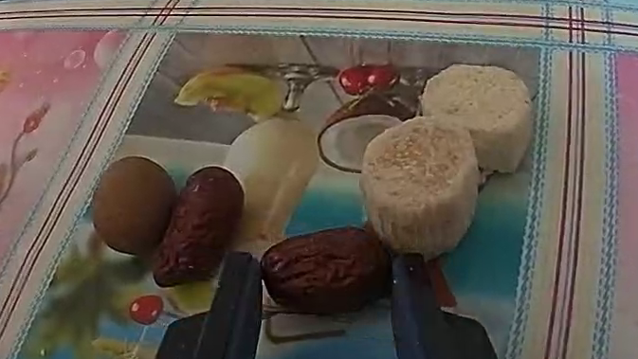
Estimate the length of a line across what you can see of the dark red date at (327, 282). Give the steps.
Actual size ≈ 1.8 cm
Endpoints: (321, 230), (332, 315)
Size in the image = √((332 - 321)² + (315 - 230)²) = 86 px
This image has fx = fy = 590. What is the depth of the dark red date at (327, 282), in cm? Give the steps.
Distance = focal length × actual size / size in the image = 590 × 1.8 / 86 = 12.3 cm
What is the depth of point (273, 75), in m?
0.172
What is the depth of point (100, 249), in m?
0.147
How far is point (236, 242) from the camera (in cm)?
14.0
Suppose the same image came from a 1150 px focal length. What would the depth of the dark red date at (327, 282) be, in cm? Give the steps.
Distance = focal length × actual size / size in the image = 1150 × 1.8 / 86 = 24.1 cm
